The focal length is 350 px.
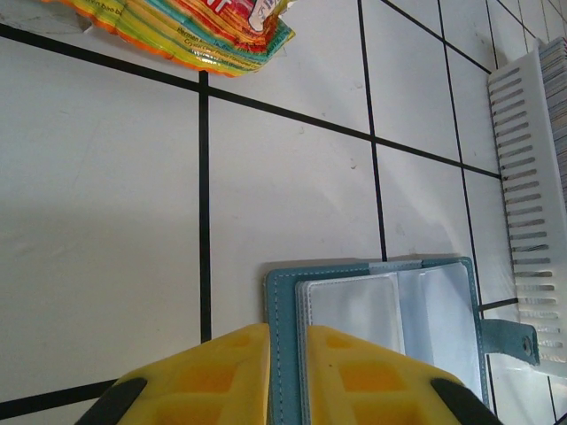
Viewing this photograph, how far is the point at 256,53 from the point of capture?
114 millimetres

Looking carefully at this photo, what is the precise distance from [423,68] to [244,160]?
17.1 cm

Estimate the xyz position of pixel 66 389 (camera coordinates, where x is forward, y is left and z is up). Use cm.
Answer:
(9.2, 5.7, -4.7)

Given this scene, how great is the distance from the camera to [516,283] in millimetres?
270

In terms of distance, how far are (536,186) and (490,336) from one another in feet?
0.416

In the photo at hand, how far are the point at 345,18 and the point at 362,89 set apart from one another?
4.2cm

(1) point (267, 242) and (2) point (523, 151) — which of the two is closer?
(1) point (267, 242)

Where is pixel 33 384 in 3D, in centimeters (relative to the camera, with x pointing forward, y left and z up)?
(8.8, 6.3, -4.3)

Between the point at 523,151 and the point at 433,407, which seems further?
the point at 523,151

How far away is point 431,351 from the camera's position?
0.579 feet

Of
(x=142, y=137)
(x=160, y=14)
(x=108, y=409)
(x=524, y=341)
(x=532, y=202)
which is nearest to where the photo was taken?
(x=108, y=409)

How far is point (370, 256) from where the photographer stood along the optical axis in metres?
0.175

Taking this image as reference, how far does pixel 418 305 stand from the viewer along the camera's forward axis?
174 mm

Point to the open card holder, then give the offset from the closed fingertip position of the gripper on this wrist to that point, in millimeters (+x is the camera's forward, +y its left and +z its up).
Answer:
(390, 305), offset (68, -49, -8)

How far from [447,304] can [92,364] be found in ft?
0.566

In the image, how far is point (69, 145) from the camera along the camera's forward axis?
102mm

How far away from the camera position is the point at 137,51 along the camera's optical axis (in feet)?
0.389

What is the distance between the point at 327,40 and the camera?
182 millimetres
